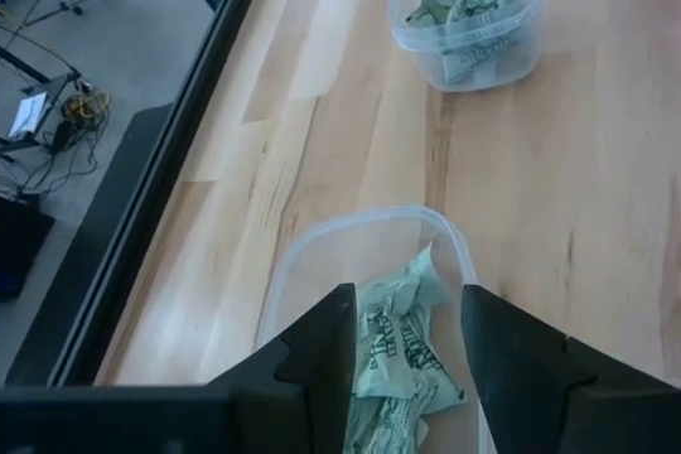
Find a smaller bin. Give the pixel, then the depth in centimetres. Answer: [464, 38], 20.8 cm
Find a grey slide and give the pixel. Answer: I don't see any grey slide in this image.
